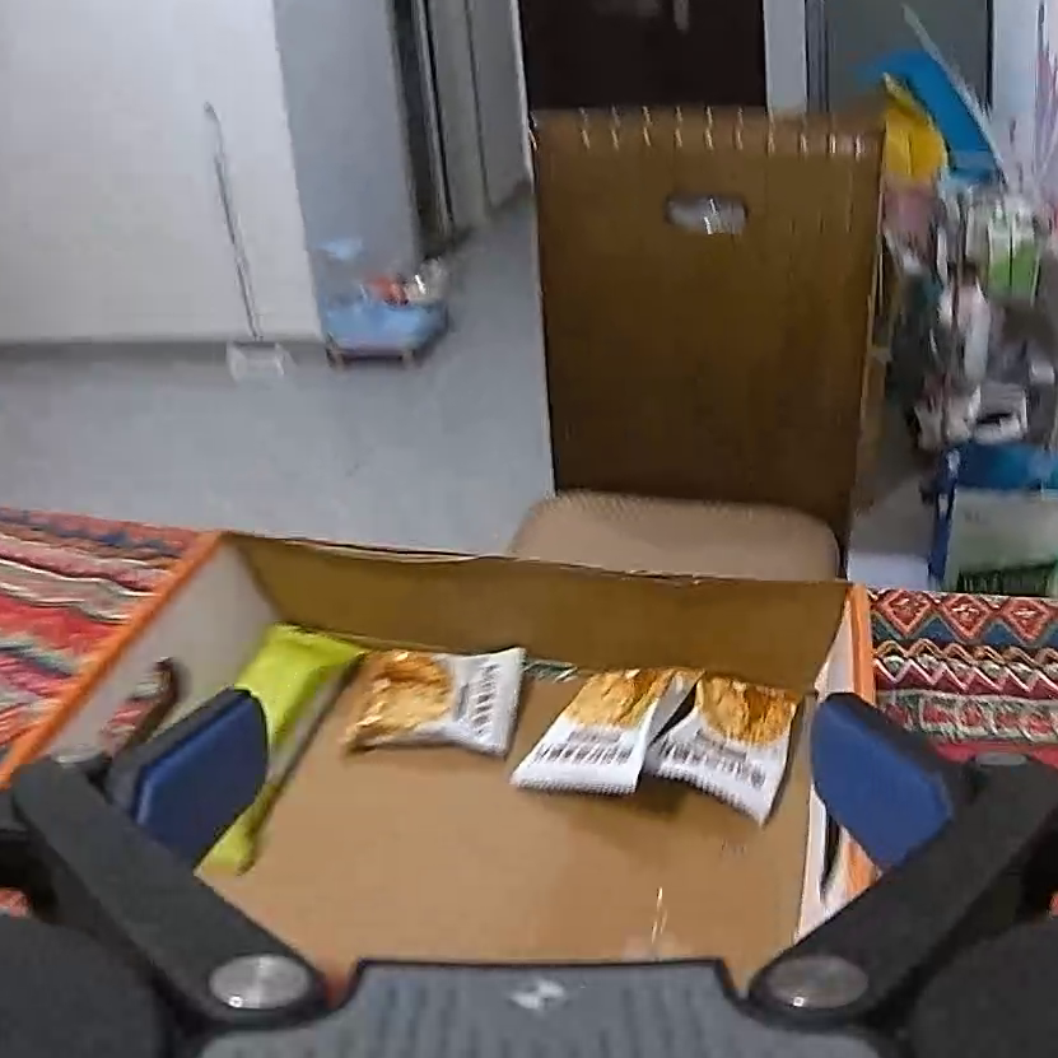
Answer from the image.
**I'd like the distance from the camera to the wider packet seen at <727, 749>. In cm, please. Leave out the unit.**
38.8

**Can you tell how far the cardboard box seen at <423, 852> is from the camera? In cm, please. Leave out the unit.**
37.2

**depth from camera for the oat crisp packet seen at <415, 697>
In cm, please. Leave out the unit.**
43.6

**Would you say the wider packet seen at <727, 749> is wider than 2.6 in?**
no

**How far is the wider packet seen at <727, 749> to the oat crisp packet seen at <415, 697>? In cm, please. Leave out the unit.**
14.8

